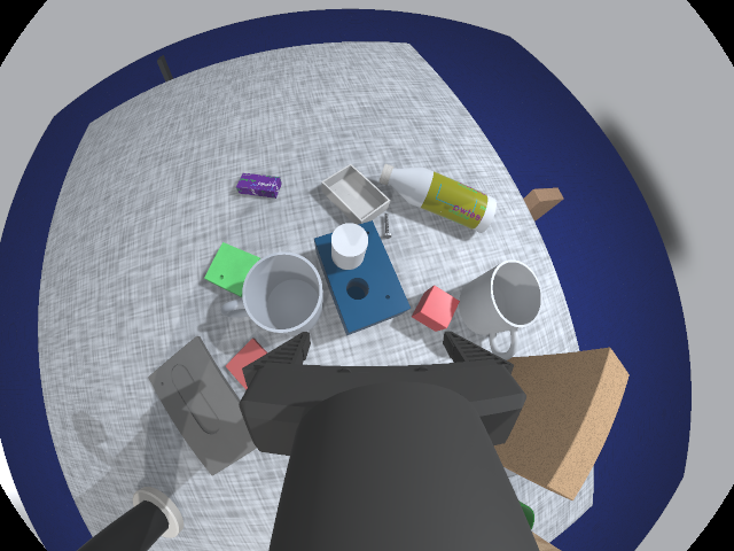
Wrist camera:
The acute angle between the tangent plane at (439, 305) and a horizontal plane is 0°.
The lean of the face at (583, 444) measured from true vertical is 90°.
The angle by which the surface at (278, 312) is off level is 0°.
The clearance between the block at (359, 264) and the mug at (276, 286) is 0.01 m.
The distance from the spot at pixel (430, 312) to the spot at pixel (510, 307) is 0.14 m.
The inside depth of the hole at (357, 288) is 0.04 m.
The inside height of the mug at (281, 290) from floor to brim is 0.08 m.
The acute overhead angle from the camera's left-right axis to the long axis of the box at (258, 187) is 9°.
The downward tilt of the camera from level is 71°.
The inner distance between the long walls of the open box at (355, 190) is 0.05 m.
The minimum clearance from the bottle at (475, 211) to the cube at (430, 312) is 0.11 m.
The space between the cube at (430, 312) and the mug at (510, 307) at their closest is 0.02 m.
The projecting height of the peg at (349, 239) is 0.04 m.
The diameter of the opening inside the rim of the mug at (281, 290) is 0.07 m.
